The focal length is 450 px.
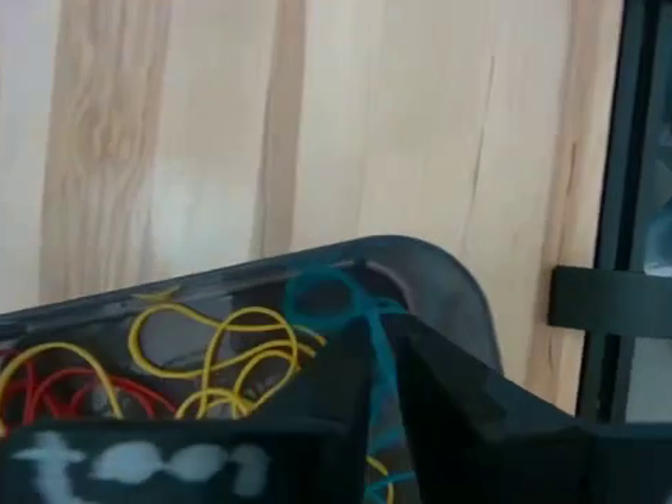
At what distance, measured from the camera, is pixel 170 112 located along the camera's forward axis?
189mm

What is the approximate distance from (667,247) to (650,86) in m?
0.07

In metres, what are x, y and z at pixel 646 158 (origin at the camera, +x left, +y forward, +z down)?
(-0.130, 0.186, -0.039)

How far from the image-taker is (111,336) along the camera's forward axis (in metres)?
0.19

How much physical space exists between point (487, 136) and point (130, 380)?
17.9 cm

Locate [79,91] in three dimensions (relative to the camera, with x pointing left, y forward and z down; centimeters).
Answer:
(10.7, 19.0, -6.7)

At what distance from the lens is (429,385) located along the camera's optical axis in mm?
76

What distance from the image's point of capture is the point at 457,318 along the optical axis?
0.612 ft

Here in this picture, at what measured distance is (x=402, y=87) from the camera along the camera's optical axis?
0.19 meters

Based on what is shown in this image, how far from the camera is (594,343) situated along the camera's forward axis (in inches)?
7.29

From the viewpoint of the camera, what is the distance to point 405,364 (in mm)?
89

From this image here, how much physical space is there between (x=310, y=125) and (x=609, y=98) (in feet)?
0.41

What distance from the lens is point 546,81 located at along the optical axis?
18.6 cm

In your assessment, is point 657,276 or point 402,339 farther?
point 657,276

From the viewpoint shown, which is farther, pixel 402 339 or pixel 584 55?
pixel 584 55

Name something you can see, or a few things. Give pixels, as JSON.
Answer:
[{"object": "blue band", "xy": [380, 343]}]

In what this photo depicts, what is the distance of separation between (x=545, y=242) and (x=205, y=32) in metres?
0.17
